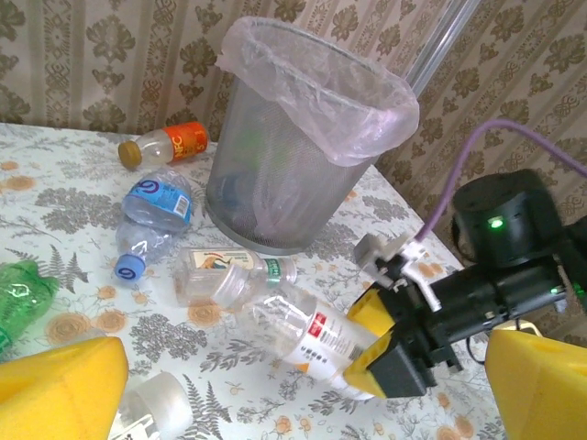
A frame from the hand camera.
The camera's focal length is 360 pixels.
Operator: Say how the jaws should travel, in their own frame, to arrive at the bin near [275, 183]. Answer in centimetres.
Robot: left 3.2; down 9.5; forward 38.8
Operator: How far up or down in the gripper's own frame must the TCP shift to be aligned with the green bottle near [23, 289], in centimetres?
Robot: down 13.2
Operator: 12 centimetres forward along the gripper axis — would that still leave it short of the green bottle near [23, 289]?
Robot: yes
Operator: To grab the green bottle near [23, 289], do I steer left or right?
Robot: left
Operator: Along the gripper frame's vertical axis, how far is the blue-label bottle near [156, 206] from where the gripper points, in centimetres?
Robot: down 12.5
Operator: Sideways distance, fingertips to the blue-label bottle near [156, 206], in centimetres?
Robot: left 19.6
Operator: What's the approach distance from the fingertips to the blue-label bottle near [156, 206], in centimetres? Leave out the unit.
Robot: 38.0
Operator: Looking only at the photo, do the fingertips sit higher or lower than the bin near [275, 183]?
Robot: lower
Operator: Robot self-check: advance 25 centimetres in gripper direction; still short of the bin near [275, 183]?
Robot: yes
